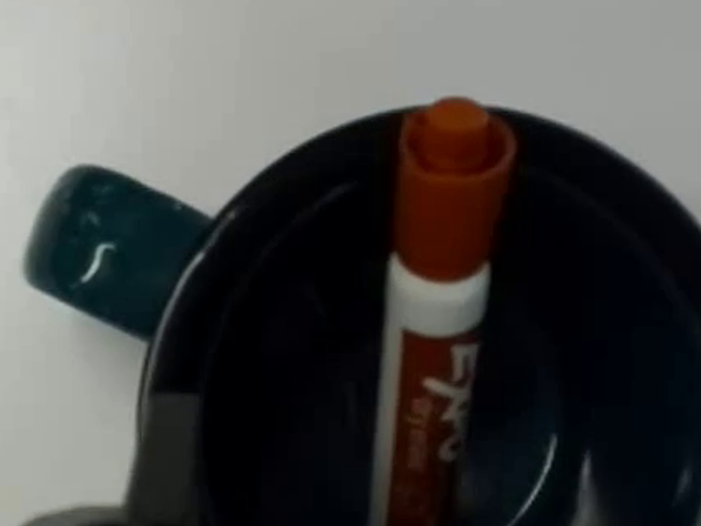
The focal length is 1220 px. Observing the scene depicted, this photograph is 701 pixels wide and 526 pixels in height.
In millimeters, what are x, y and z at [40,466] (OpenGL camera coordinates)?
(-71, -47, -274)

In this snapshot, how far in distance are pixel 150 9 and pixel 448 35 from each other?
0.071 metres

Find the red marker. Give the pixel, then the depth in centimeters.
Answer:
(432, 382), 21.1 centimeters

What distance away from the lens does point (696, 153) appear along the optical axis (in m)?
0.299

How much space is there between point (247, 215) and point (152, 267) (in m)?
0.021

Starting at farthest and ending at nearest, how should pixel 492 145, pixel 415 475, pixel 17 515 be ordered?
pixel 17 515 → pixel 415 475 → pixel 492 145

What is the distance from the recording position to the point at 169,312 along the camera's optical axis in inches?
7.59

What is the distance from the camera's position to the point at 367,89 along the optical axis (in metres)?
0.292

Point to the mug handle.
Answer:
(112, 252)

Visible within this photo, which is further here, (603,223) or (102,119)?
(102,119)

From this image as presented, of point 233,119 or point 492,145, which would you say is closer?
point 492,145

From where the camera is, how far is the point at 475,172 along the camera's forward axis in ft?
0.613

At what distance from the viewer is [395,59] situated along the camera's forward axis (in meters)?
0.293

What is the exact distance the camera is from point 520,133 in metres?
0.205

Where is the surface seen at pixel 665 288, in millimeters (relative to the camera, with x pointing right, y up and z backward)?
(51, -4, -206)

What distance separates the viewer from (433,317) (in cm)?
20.3

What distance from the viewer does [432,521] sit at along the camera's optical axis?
0.781 ft

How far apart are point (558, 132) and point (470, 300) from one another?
31mm

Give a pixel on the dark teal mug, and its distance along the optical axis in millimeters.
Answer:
(653,465), 221 millimeters
